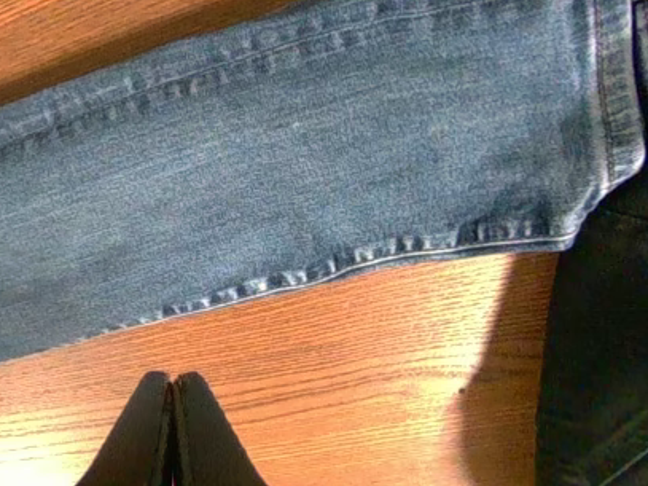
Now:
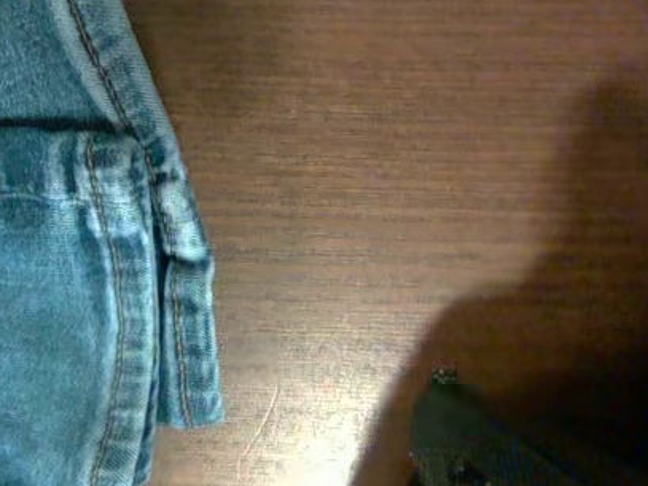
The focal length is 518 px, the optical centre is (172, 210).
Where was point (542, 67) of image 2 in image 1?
out of view
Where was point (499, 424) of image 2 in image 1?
on the gripper
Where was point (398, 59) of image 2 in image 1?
out of view
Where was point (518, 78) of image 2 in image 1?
out of view
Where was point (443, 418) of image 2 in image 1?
on the gripper
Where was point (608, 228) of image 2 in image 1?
out of view
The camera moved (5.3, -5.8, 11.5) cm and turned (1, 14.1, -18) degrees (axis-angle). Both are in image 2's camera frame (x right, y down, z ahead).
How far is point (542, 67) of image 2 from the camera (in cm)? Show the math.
In image 1: out of view, so can't triangulate
Depth by eye ≈ 15.0 cm
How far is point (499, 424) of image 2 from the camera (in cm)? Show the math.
In image 1: it moves with the camera, so can't triangulate
Depth by eye ≈ 7.3 cm
